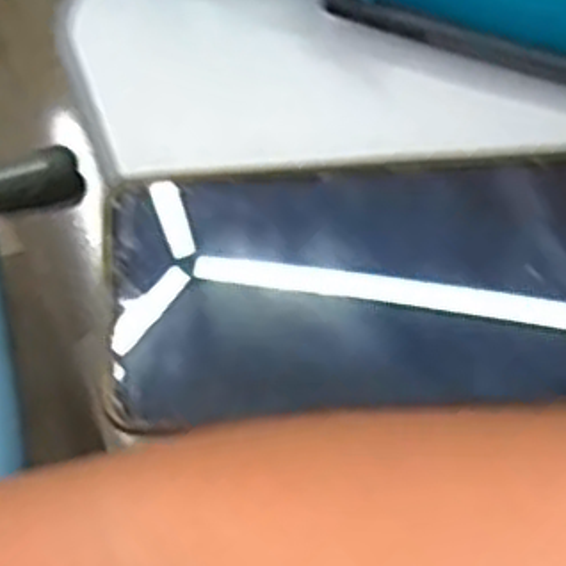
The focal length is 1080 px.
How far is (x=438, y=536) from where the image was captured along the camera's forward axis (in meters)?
0.23

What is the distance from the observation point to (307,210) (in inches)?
12.22

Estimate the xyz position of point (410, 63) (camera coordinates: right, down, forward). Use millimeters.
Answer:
(37, -64, 327)

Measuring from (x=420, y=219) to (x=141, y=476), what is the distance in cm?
11.7

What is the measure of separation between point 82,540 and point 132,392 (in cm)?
7.2

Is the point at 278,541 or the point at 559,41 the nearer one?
the point at 278,541

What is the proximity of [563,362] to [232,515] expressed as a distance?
0.359 ft

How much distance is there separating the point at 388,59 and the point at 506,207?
0.06m

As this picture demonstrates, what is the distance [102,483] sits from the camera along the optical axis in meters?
0.24

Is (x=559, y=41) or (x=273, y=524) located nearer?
(x=273, y=524)

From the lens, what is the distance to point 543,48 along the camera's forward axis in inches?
12.35

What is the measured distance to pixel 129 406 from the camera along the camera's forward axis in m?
0.29

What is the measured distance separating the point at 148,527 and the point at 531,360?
12.0 cm

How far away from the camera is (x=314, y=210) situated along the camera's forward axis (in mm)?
311

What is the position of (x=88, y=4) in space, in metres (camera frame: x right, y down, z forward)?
(-0.060, -0.085, 0.337)

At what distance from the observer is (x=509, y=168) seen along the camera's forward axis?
0.31m

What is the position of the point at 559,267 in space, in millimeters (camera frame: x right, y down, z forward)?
(76, -4, 303)

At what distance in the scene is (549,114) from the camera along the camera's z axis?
0.32 m

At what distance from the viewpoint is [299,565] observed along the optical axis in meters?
0.23

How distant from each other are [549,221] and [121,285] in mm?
121
